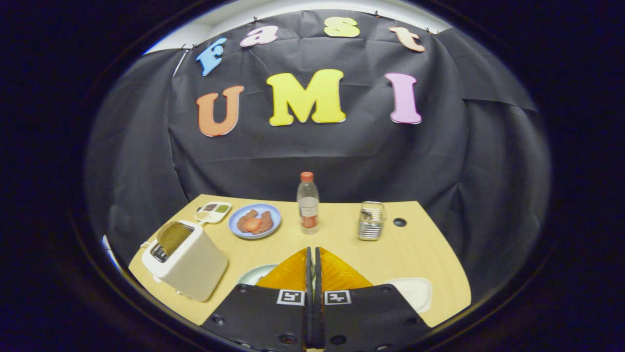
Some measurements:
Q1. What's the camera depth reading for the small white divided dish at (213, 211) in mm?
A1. ~590 millimetres

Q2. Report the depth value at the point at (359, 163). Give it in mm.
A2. ~747 millimetres

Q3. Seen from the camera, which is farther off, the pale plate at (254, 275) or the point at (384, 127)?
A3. the point at (384, 127)

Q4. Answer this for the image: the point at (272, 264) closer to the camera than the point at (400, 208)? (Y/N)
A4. Y

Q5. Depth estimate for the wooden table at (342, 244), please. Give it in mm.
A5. ~448 millimetres

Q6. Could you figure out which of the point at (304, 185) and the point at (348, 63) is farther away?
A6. the point at (348, 63)

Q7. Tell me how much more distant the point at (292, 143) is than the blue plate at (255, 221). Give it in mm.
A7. ~207 millimetres

